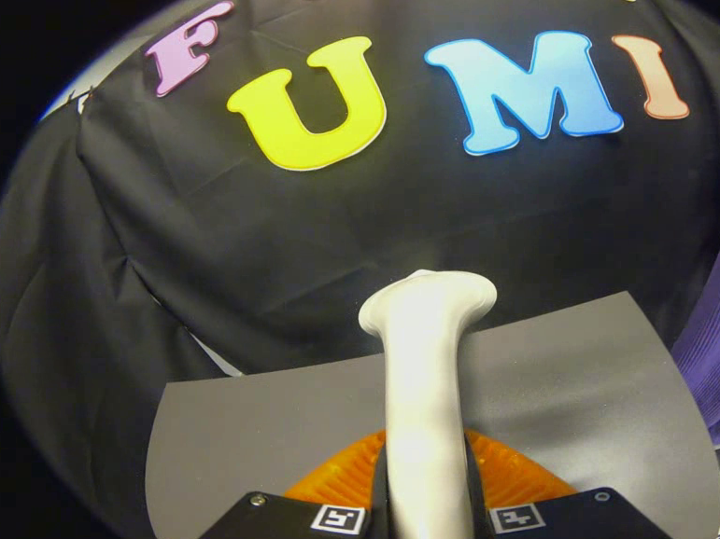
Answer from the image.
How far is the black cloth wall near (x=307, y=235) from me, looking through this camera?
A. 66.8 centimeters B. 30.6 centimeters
A. 66.8 centimeters
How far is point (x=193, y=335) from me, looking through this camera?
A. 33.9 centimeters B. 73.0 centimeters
B. 73.0 centimeters
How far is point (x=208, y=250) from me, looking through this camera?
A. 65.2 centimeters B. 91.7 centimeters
A. 65.2 centimeters
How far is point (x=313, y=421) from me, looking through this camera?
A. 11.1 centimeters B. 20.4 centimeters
B. 20.4 centimeters
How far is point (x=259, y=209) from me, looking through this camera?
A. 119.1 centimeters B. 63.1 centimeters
B. 63.1 centimeters
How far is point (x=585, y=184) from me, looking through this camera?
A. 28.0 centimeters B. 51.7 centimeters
B. 51.7 centimeters
